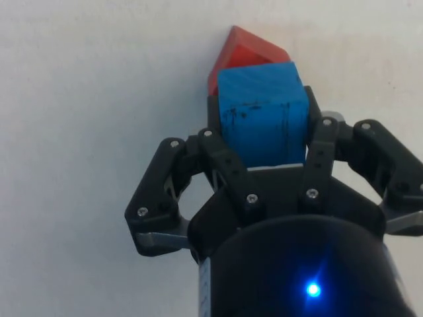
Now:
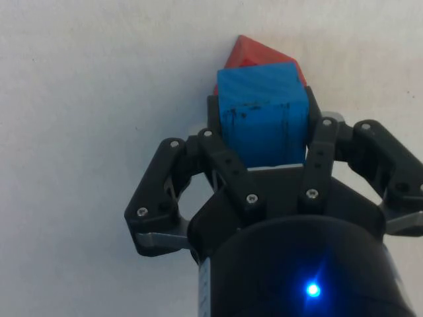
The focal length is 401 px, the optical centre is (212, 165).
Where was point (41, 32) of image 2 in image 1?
[46, 19]
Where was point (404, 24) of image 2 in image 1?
[386, 18]
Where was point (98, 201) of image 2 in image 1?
[96, 187]
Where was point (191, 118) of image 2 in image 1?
[187, 106]
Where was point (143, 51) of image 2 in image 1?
[143, 40]
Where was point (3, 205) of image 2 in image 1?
[3, 190]
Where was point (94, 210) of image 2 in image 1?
[91, 196]
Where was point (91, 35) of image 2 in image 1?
[94, 24]
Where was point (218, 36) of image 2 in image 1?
[213, 26]
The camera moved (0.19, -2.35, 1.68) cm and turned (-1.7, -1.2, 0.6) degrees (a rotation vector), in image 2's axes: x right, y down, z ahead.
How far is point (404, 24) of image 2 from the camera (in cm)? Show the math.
Match in image 1: (386, 18)
Lens distortion: small
Without the rotation = (386, 18) rotated by (1.7, 1.2, -0.6) degrees = (397, 1)
Shift in y = 1 - 24 = -23 px
Pixels from centre = 1 - 165 = -164 px
Depth = (focal length * move down - pixels from centre * move ahead) / shift = (401 * (-2.35) - (-164) * 1.68) / (-23) = (-942.35 - (-275.52)) / (-23) = -666.83 / (-23) = 29.0 cm
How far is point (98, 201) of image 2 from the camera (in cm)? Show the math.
Match in image 1: (96, 187)
Lens distortion: small
Without the rotation = (96, 187) rotated by (1.7, 1.2, -0.6) degrees = (105, 176)
Shift in y = 176 - 201 = -25 px
Pixels from centre = 176 - 165 = 11 px
Depth = (focal length * move down - pixels from centre * move ahead) / shift = (401 * (-2.35) - 11 * 1.68) / (-25) = (-942.35 - 18.48) / (-25) = -960.83 / (-25) = 38.4 cm
